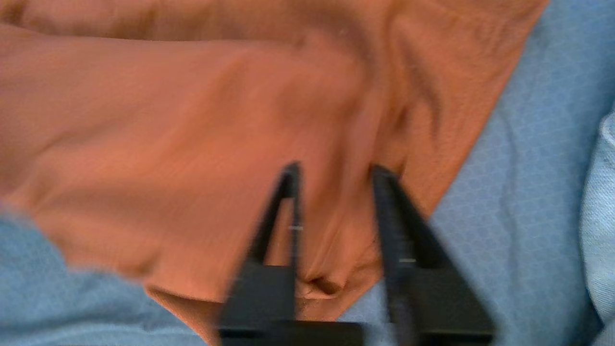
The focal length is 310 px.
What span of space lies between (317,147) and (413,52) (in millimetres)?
81

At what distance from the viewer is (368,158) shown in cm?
17.5

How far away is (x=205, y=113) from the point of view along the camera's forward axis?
0.176 metres

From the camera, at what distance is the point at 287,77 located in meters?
0.176

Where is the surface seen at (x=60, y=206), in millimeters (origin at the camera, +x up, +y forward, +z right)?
(-19, 181, -147)

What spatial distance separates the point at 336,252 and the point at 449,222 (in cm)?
7.7

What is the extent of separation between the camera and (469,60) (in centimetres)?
18.2

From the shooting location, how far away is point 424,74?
0.601ft

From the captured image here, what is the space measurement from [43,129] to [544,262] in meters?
0.315

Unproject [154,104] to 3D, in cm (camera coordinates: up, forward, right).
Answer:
(4.1, 17.9, -9.0)

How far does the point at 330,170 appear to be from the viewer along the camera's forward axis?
173 mm

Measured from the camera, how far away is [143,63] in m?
0.185

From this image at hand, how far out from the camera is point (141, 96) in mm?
182

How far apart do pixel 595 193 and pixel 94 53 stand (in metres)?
0.306

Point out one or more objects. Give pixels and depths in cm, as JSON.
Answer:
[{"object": "blue sheet", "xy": [528, 168], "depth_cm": 18.8}, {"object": "brown cloth", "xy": [192, 120], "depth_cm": 17.5}]
